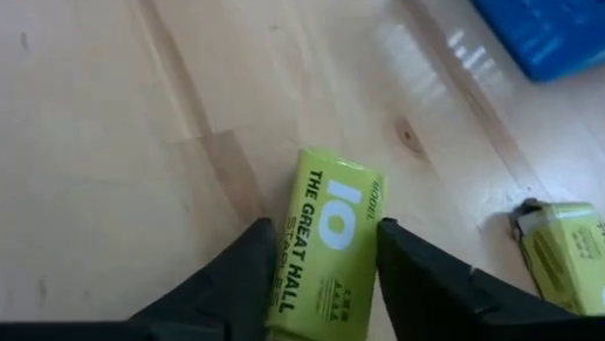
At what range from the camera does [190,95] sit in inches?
4.44

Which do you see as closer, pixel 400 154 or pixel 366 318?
pixel 366 318

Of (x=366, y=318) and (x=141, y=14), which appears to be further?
(x=141, y=14)

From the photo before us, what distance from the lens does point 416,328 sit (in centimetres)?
8.0

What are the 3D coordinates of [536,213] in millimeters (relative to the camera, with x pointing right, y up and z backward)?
(74, -14, -122)

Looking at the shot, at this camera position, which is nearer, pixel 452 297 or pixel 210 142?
pixel 452 297

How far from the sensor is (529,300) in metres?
0.06

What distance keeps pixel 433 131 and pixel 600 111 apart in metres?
0.09

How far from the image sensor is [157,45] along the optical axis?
11.6 cm

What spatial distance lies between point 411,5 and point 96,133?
12.9cm

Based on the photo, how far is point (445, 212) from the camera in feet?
0.41

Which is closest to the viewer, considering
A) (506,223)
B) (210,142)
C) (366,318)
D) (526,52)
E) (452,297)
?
(452,297)

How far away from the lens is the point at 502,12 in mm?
169

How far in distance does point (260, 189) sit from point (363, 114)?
4.5 cm

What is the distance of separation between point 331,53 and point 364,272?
0.259 feet

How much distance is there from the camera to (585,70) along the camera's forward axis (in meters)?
0.18

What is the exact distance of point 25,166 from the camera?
92 millimetres

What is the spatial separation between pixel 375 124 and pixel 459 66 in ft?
0.17

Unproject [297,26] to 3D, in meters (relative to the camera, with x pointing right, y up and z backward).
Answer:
(-0.002, 0.051, -0.136)

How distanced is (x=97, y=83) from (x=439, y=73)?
0.12 m

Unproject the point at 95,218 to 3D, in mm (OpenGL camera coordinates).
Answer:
(-51, -12, -92)

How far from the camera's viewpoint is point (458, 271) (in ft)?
0.24

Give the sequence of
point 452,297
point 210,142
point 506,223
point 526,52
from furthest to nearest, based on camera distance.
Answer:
point 526,52 → point 506,223 → point 210,142 → point 452,297
